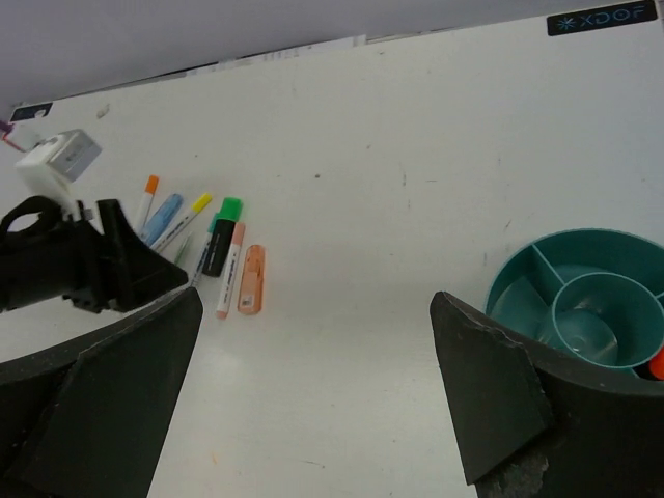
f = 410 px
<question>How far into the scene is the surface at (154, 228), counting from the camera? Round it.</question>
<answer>Close to 56 cm.</answer>
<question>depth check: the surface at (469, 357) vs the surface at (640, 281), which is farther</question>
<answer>The surface at (640, 281) is farther.</answer>
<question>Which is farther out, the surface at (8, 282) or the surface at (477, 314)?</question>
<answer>The surface at (8, 282), by depth.</answer>
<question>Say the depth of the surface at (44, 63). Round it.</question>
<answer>74 cm.</answer>
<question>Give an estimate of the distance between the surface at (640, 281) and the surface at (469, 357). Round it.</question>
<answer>roughly 30 cm</answer>
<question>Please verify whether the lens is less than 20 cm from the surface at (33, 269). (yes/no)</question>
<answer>No.</answer>
